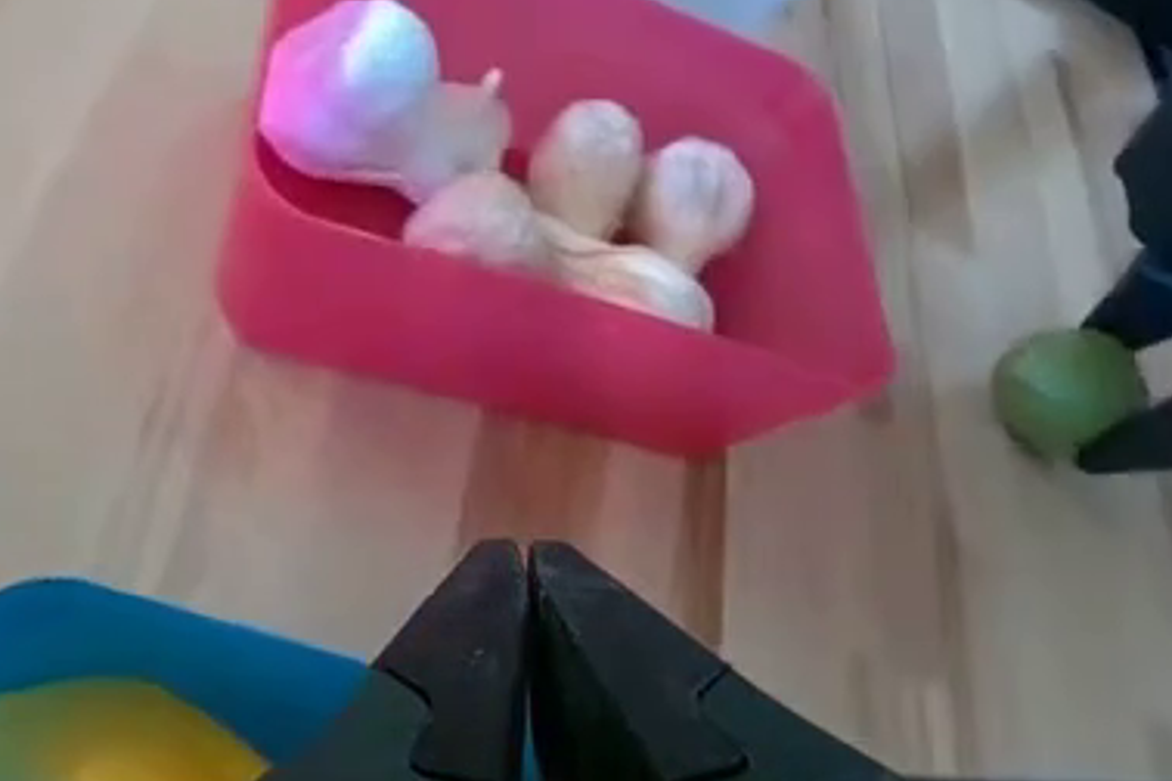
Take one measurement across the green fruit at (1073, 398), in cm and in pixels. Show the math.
True span: about 4.3 cm
Edges: (1032, 338), (1097, 432)
Apparent span = sqrt((1097 - 1032)^2 + (432 - 338)^2) = 114 px
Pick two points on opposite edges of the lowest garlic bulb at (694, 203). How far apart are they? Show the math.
True span: about 3.7 cm
Edges: (643, 178), (743, 228)
Apparent span = sqrt((743 - 643)^2 + (228 - 178)^2) = 112 px
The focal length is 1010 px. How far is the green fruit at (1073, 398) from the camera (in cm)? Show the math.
Depth = focal length * true span / apparent span = 1010 * 4.3 / 114 = 38.1 cm
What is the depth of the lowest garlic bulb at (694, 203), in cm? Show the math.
Depth = focal length * true span / apparent span = 1010 * 3.7 / 112 = 33.4 cm
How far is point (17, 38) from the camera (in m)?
0.289
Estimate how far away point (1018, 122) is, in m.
0.525
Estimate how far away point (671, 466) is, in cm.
31.7
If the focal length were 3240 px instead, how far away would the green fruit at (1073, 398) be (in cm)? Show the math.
Depth = focal length * true span / apparent span = 3240 * 4.3 / 114 = 122.2 cm
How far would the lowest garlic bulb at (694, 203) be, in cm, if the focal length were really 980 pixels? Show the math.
Depth = focal length * true span / apparent span = 980 * 3.7 / 112 = 32.4 cm
